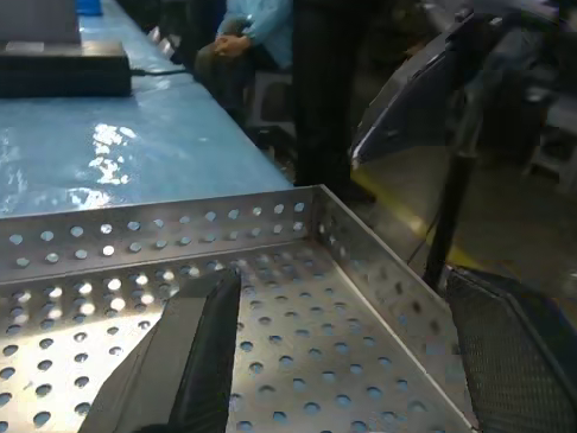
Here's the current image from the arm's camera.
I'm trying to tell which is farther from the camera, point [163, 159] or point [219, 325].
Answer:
point [163, 159]
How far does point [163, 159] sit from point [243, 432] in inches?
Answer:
11.1
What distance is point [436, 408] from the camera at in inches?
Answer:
7.7
